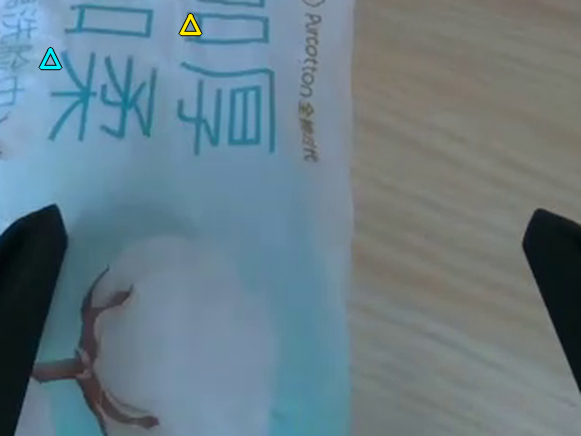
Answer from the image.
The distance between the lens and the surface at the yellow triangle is 14.3 cm.
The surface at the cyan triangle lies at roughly 13.1 cm from the camera.
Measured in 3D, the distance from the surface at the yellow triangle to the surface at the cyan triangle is 3.4 cm.
